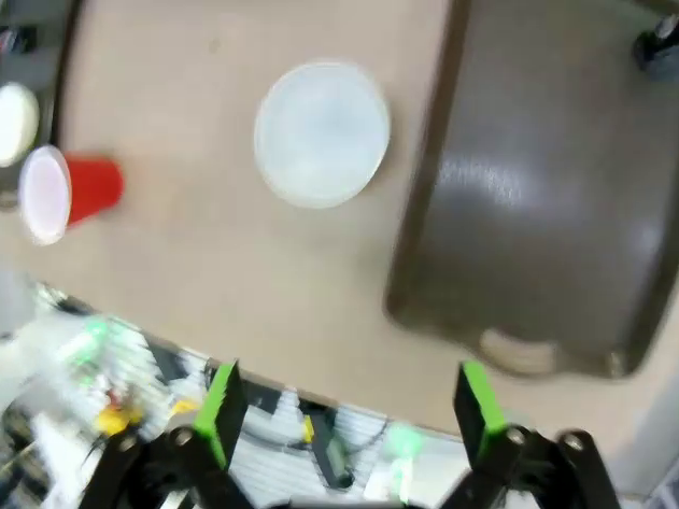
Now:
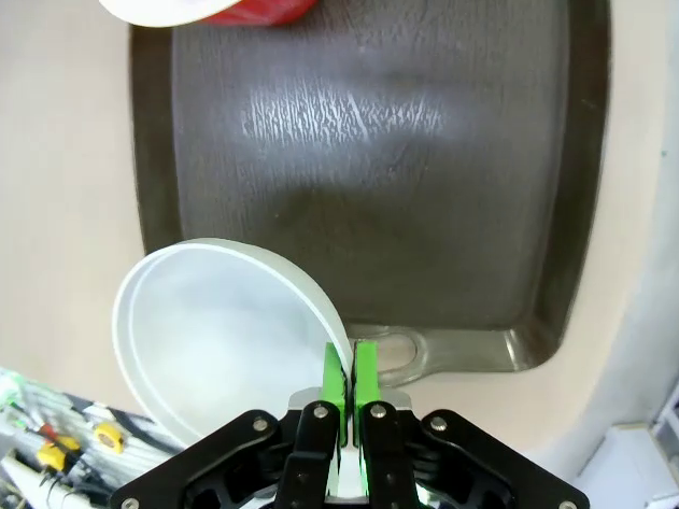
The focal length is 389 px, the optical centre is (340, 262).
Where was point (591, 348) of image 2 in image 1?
[653, 377]
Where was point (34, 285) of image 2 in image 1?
[227, 254]
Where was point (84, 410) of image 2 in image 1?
[170, 381]
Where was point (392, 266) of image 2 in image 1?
[556, 296]
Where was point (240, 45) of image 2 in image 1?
[500, 126]
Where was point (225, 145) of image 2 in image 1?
[473, 191]
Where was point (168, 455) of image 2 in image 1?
[247, 438]
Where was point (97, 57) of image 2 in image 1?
[375, 88]
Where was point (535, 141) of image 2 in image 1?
[651, 233]
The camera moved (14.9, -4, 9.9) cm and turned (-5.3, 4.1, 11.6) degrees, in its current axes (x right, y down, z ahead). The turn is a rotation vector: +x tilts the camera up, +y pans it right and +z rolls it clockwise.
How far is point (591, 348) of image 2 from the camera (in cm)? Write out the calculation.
Match in image 1: (653, 377)
Lens distortion: too large to triangulate
Depth ≈ 26.2 cm
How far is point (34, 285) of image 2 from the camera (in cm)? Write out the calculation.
Match in image 1: (227, 254)
Lens distortion: too large to triangulate
Depth ≈ 30.3 cm
